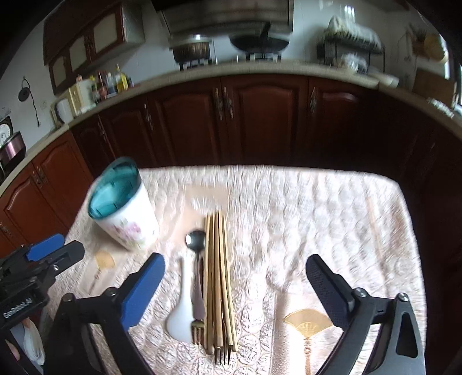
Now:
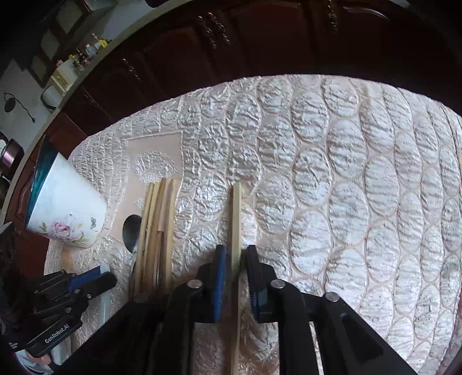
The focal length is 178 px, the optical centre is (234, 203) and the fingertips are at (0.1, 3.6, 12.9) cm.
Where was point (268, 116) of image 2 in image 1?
[274, 189]
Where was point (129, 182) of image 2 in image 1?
[185, 211]
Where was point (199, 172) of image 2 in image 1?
[239, 211]
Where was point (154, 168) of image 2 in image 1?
[207, 206]
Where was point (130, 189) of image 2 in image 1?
[187, 215]
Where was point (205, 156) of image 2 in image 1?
[242, 204]
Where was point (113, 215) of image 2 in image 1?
[172, 229]
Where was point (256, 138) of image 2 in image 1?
[268, 199]
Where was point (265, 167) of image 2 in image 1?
[271, 212]
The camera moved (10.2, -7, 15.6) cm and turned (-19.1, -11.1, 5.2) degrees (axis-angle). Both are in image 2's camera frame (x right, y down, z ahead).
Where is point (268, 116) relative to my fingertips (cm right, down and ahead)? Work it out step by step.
In image 1: (274, 189)
Lens distortion: large, but it mostly cancels out here
Corrected for the turn = (274, 189) rotated by (19.1, 11.1, -5.2) degrees = (314, 116)
Shift in x = 314 - 268 = 46 px
Pixels from centre = 314 - 234 = 80 px
Depth = (focal length · move right - pixels from centre · move ahead) / shift = (178 · 10.2 - 80 · 15.6) / 46 = (1815.6 - 1248) / 46 = 567.6 / 46 = 12.3 cm
Right of the camera ≈ 2.7 cm
Down from the camera ≈ -6.6 cm
Offset = (right, down, depth) - fingertips = (2.7, -6.6, 12.3) - (0.1, 3.6, 12.9) = (2.6, -10.2, -0.6) cm
If I closed now, would that point be between the fingertips? no
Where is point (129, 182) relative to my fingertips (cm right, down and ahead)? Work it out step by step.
In image 1: (185, 211)
Lens distortion: too large to triangulate
Estimated depth ≈ 20.1 cm
Right of the camera ≈ -13.5 cm
Down from the camera ≈ -2.7 cm
Offset = (right, down, depth) - fingertips = (-13.5, -2.7, 20.1) - (0.1, 3.6, 12.9) = (-13.6, -6.3, 7.2) cm
If I closed now, would that point be between the fingertips? no
